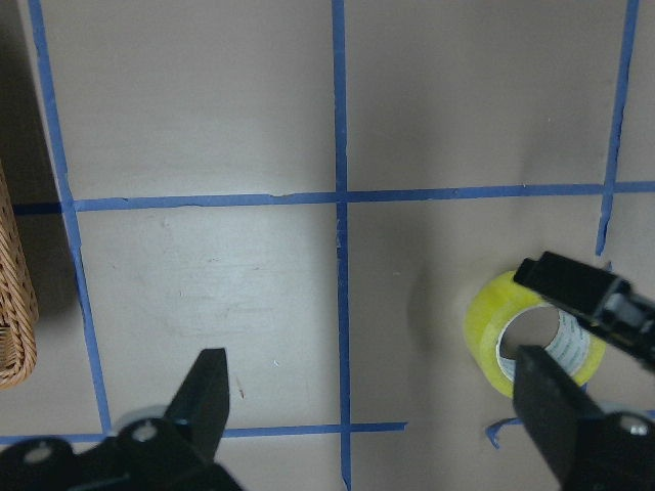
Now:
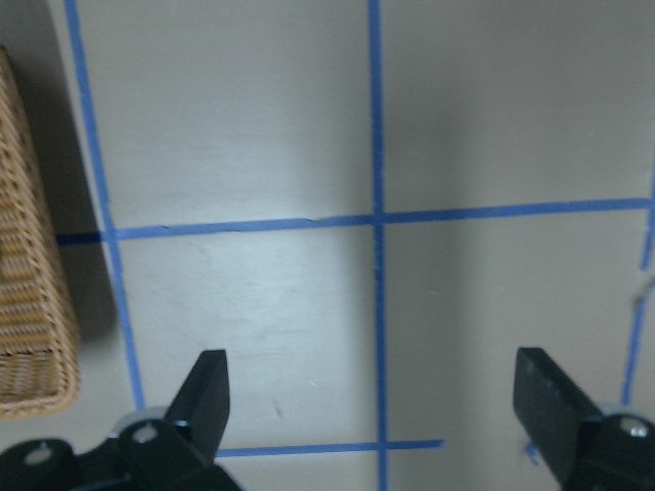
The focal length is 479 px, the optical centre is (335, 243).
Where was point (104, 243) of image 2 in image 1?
[62, 215]
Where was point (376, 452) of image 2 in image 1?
[339, 434]
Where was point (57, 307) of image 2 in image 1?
[14, 277]
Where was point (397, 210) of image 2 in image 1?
[361, 189]
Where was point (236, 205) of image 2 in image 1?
[199, 178]
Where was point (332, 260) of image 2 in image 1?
[295, 237]
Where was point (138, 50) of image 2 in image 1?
[99, 17]
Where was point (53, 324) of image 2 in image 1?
[9, 294]
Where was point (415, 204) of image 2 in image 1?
[379, 182]
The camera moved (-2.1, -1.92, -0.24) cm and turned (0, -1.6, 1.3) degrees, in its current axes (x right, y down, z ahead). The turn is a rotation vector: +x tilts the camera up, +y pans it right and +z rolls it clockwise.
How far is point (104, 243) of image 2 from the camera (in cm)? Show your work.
In image 1: (62, 215)
Lens distortion: small
With the camera's turn undone = (62, 215) rotated by (0, 1.6, -1.3) degrees = (79, 221)
Shift in x = 79 - 104 = -25 px
Pixels from centre = 79 - 335 = -256 px
Depth = (focal length * move right - pixels from centre * move ahead) / shift = (479 * (-2.1) - (-256) * (-0.24)) / (-25) = (-1005.9 - 61.44) / (-25) = -1067.34 / (-25) = 42.7 cm
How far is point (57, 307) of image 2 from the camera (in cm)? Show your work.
In image 1: (14, 277)
Lens distortion: small
With the camera's turn undone = (14, 277) rotated by (0, 1.6, -1.3) degrees = (34, 283)
Shift in y = 283 - 307 = -24 px
Pixels from centre = 283 - 243 = 40 px
Depth = (focal length * move down - pixels from centre * move ahead) / shift = (479 * (-1.92) - 40 * (-0.24)) / (-24) = (-919.68 - (-9.6)) / (-24) = -910.08 / (-24) = 37.9 cm
